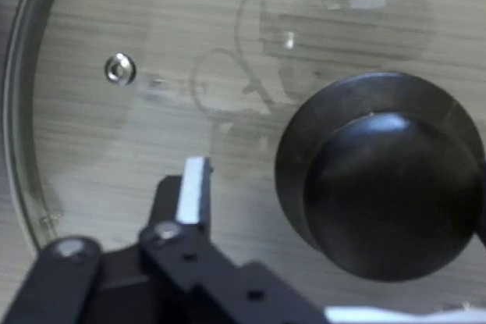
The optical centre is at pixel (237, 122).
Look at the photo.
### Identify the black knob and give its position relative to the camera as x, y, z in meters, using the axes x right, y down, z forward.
(0.037, 0.007, 0.148)

